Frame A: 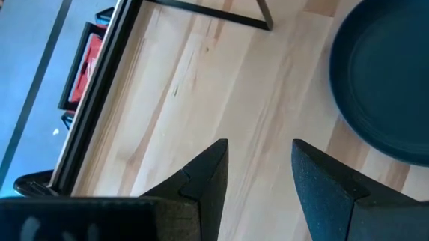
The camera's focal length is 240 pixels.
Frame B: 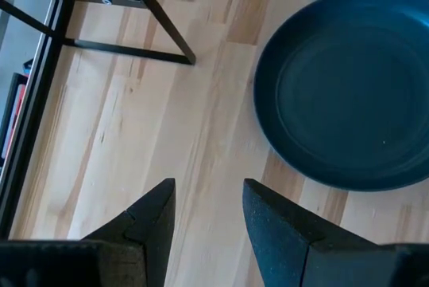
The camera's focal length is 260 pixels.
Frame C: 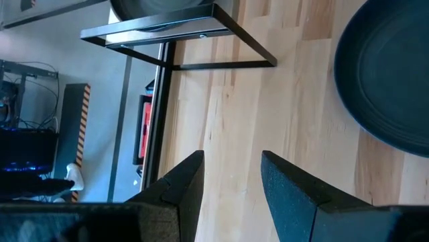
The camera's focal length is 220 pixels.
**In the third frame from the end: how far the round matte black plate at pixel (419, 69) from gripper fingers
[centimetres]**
24.9 cm

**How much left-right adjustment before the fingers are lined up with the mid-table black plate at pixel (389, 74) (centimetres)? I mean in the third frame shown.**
18.7 cm right

